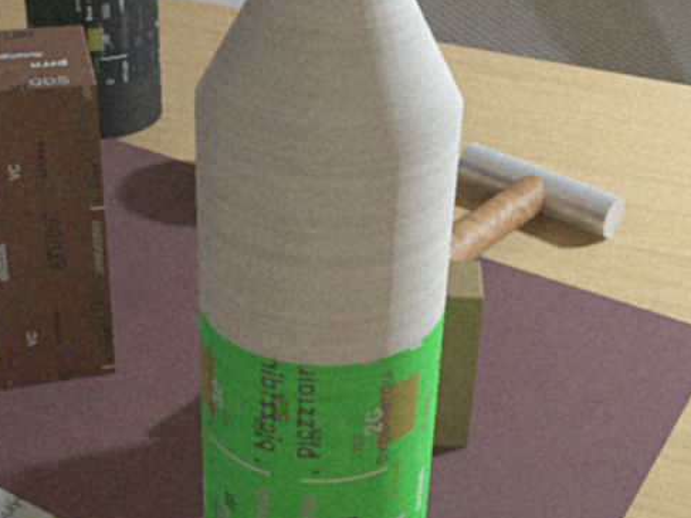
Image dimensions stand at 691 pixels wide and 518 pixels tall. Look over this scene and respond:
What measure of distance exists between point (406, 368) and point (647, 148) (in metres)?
0.529

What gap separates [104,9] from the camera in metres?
0.855

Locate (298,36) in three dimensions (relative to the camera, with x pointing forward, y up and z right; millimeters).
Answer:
(393, 67, -14)

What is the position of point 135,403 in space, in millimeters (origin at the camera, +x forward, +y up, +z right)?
(662, -72, -105)

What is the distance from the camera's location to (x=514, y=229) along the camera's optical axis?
803 mm

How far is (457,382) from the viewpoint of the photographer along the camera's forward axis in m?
0.620

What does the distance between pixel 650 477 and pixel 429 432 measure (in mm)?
188

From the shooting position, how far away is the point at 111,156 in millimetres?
882

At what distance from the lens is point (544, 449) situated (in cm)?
64.2

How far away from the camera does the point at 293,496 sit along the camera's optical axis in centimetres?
46.7

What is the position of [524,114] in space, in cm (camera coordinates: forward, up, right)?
(96.7, 10.7, 13.3)

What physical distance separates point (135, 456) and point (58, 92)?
0.174 meters

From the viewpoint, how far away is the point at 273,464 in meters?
0.462

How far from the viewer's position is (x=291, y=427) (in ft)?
1.479

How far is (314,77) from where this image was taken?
1.289 ft
